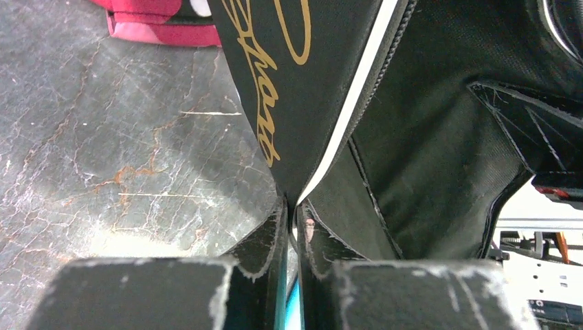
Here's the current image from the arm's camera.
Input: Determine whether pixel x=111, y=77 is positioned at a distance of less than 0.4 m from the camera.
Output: yes
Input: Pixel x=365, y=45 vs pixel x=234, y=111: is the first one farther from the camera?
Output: no
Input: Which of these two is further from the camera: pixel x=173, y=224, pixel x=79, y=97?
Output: pixel x=173, y=224
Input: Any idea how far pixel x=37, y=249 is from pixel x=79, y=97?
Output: 0.109 m
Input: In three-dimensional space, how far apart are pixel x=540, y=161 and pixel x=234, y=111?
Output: 0.265 m
